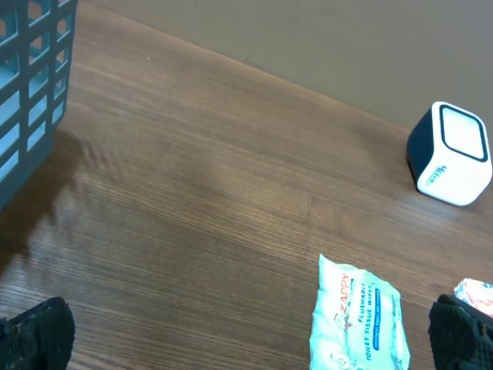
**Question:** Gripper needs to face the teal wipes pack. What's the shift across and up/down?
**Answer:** right by 79 millimeters, then down by 124 millimeters

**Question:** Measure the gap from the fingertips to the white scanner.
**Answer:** around 436 millimeters

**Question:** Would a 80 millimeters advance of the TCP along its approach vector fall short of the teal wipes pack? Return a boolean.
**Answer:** true

